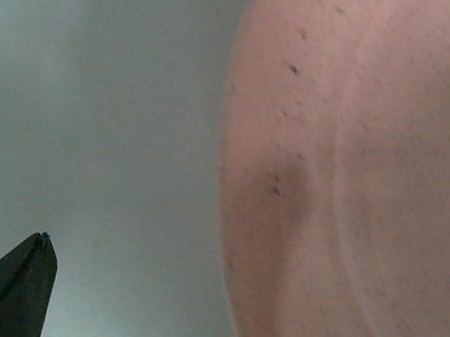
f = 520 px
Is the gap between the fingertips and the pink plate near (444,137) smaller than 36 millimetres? nope
